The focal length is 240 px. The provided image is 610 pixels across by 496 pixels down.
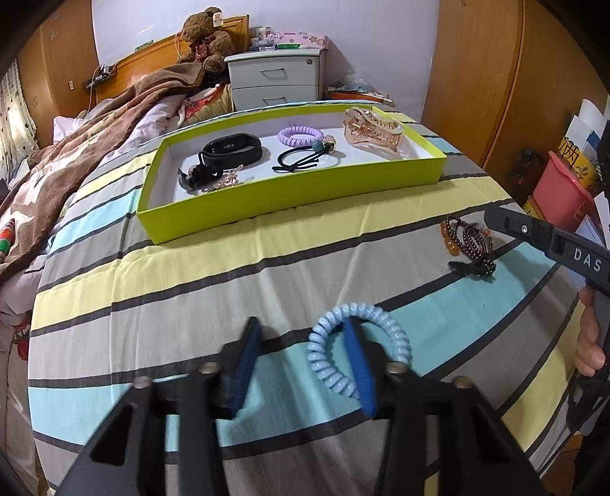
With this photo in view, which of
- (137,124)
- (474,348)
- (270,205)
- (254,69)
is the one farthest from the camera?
(254,69)

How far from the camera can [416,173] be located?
18.6 cm

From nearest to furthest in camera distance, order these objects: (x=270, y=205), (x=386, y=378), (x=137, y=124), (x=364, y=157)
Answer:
(x=386, y=378)
(x=270, y=205)
(x=364, y=157)
(x=137, y=124)

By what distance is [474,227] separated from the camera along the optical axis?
0.545ft

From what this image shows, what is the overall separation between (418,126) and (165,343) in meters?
0.43

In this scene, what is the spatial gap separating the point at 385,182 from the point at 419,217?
4.2cm

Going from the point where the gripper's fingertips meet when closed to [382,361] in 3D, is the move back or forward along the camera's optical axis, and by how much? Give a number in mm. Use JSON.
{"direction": "back", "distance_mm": 48}

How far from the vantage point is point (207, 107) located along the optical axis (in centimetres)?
74.7

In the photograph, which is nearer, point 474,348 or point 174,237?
point 474,348

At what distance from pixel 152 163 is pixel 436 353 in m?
0.28

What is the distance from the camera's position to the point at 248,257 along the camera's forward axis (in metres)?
0.15

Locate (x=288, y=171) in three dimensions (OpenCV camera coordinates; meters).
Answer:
(-0.012, -0.085, 0.207)

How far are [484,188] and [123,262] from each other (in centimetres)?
38.3

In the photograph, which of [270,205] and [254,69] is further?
[254,69]

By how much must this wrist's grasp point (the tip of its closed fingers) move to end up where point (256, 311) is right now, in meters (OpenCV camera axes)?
(-0.025, -0.006, 0.001)

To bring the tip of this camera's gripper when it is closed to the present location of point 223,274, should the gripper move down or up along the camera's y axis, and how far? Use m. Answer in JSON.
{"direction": "up", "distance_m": 0.027}

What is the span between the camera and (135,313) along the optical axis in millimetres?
127

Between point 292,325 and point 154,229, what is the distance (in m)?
0.12

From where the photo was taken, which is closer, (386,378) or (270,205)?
(386,378)

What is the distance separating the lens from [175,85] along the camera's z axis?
66.2cm

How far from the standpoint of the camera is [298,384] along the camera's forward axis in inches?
4.23

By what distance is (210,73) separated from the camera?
76.6 cm

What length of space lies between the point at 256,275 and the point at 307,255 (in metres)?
0.04

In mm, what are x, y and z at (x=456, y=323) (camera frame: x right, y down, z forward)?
(99, 39, 123)

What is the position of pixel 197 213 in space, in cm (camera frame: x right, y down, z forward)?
(-7.3, -3.5, 15.1)

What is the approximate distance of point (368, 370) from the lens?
0.255 ft

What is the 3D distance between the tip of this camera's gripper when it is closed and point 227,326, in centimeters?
4.2
